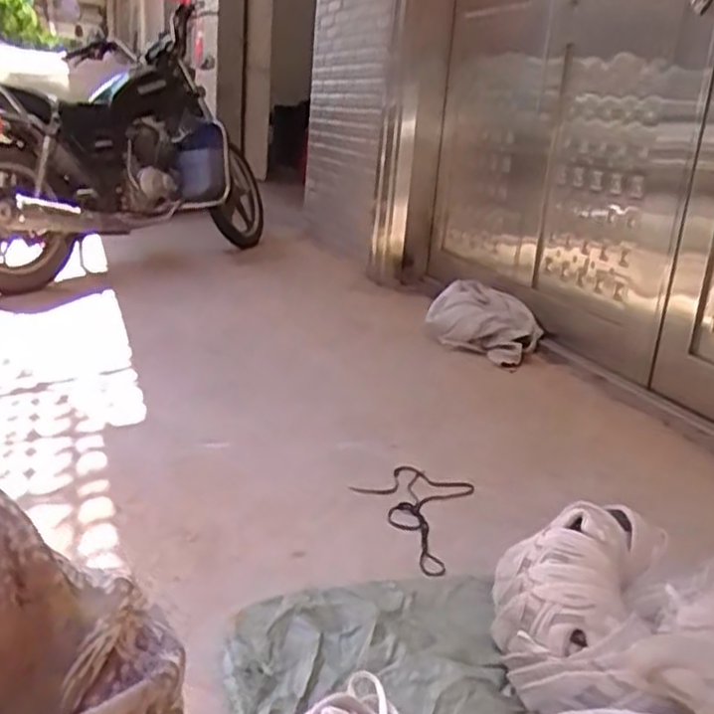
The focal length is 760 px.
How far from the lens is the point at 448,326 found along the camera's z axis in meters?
2.49

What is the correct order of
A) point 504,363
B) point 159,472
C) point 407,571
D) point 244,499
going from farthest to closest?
point 504,363 > point 159,472 > point 244,499 > point 407,571

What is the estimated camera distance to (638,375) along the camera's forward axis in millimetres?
2086

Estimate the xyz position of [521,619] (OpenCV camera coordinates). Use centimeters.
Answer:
(22.3, 35.4, 103.2)

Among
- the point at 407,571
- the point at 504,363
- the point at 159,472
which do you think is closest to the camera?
the point at 407,571

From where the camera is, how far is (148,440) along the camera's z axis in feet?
5.91

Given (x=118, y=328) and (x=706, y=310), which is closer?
(x=706, y=310)

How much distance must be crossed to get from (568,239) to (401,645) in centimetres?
176.7

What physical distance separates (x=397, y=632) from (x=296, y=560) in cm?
32.9

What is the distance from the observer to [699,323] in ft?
6.87

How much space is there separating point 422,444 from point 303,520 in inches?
28.03

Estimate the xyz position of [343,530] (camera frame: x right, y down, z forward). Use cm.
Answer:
(-2.4, 31.5, 138.5)

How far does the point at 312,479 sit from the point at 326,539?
9.41 inches

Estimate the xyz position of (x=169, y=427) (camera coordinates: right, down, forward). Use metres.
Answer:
(-0.448, 0.168, 1.824)

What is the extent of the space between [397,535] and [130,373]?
43.42 inches

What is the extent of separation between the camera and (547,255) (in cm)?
263.8

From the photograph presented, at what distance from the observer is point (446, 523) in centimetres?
145.8

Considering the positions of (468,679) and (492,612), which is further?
(492,612)

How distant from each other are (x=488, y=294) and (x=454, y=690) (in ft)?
5.87

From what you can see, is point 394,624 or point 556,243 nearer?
point 394,624

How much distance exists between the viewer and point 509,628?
106.1 centimetres

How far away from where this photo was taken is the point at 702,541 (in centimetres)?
148.5

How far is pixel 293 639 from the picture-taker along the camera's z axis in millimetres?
1058
